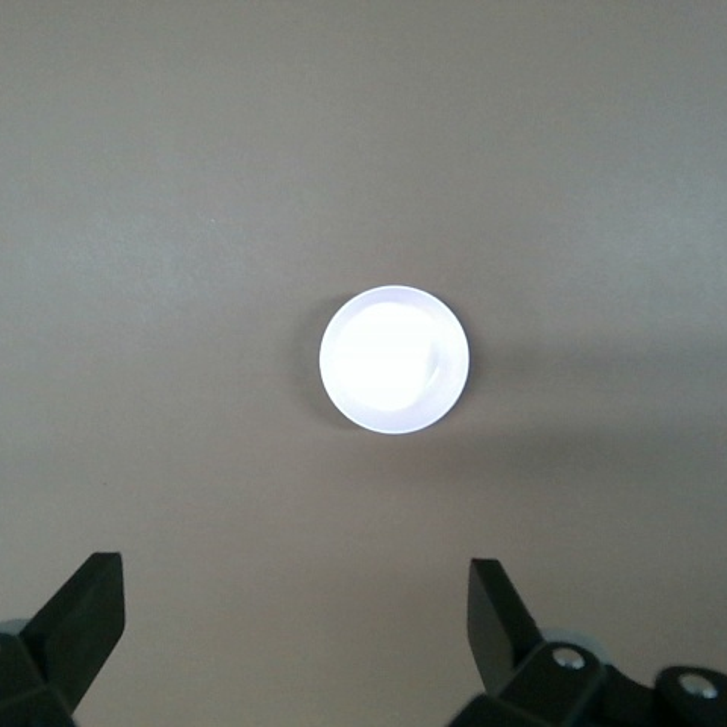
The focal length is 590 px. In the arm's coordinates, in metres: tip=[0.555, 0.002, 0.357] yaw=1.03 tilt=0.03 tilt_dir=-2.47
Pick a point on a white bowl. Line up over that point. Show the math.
White bowl: pixel (394, 356)
Where the gripper would land: (335, 409)
Gap right in the picture ≈ 0.052 m
Gap up in the picture ≈ 0.047 m
Picture right, in the arm's axes = (cos(yaw), sin(yaw)) = (cos(1.03), sin(1.03)) = (0.515, 0.857)
Picture up, in the arm's axes = (-sin(yaw), cos(yaw)) = (-0.857, 0.515)
Move = gap right * picture right + gap up * picture up = 0.052 * (0.515, 0.857) + 0.047 * (-0.857, 0.515) = (-0.013, 0.069) m
Target = tip + move = (0.555, 0.002) + (-0.013, 0.069) = (0.542, 0.071) m
Distance to move = sqrt((-0.013)^2 + 0.069^2) = 0.070 m
Lined up to begin with (within 0.02 m)? 0.070 >= 0.02, so no
